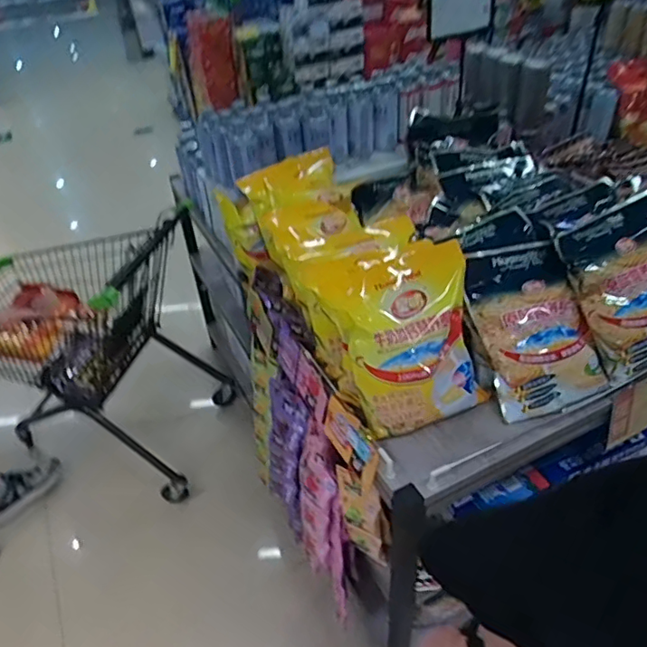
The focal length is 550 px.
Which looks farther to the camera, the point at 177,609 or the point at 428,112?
the point at 177,609

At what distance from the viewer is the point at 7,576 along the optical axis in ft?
6.086

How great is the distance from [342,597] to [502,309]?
0.862m

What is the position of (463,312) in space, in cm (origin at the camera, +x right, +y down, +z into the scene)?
(27.7, -2.1, 108.9)

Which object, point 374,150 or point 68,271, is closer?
point 374,150

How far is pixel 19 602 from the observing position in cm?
182.7

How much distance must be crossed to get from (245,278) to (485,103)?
0.973 m

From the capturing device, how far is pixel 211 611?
1.950 metres

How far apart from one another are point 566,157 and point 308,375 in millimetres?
1207

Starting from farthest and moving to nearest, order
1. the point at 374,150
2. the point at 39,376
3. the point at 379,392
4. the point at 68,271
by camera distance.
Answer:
1. the point at 68,271
2. the point at 39,376
3. the point at 374,150
4. the point at 379,392

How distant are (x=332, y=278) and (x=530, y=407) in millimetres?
459

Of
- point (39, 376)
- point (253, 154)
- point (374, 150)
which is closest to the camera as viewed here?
point (253, 154)

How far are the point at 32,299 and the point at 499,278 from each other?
1729 millimetres

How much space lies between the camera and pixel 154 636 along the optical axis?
188.1 centimetres

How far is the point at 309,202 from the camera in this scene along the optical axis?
52.94 inches

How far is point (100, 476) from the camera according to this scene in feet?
6.892

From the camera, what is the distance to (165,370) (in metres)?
2.243

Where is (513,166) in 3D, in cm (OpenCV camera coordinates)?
(52.5, -43.5, 152.2)

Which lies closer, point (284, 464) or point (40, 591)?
point (284, 464)

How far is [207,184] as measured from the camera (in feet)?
5.384

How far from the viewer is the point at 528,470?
1272 mm

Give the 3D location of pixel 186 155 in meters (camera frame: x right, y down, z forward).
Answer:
(-0.440, -0.542, 1.772)

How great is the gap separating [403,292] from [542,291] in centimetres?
30.7
